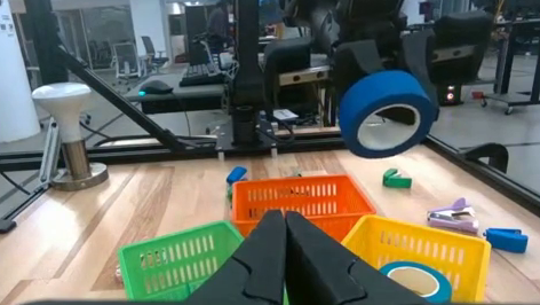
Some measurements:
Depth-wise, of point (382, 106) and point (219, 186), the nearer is point (382, 106).
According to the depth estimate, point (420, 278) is 33.4 centimeters from the camera.
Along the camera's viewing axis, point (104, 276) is 39.1 centimeters out.
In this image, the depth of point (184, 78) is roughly 123.7 centimeters.
